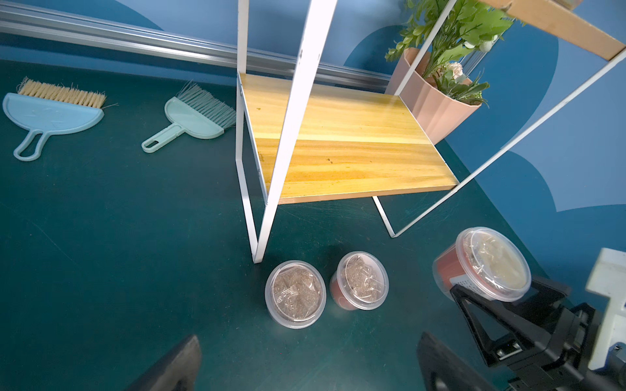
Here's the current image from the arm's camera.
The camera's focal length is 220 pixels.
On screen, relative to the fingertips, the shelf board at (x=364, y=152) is higher.
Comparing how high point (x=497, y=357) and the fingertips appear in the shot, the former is lower.
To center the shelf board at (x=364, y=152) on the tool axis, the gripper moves 7.2 centimetres right and 2.2 centimetres up.
